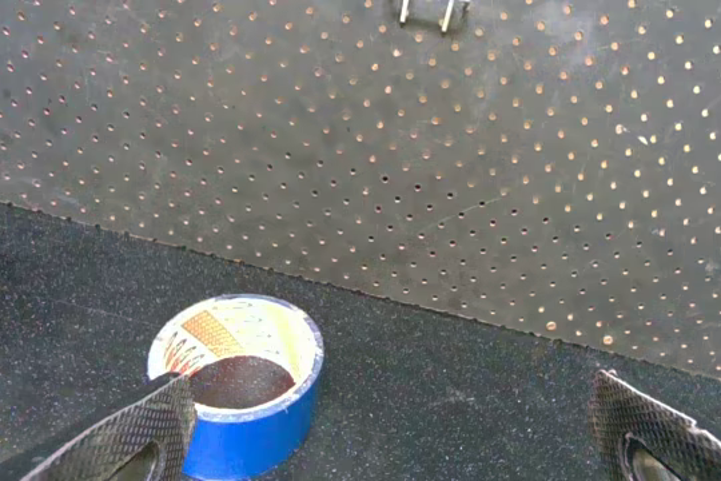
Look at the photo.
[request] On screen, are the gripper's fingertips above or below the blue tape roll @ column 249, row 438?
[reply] above
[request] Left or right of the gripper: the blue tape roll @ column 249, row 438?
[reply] left
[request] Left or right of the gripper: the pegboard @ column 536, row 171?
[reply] right
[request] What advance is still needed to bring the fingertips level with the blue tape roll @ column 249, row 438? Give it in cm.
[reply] about 6.4 centimetres
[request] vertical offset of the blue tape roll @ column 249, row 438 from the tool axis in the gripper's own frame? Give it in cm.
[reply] down by 10.6 centimetres
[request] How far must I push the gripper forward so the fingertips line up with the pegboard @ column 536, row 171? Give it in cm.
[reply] about 24.3 centimetres
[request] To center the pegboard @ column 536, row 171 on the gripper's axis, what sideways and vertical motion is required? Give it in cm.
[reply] right by 10.3 centimetres and down by 3.3 centimetres
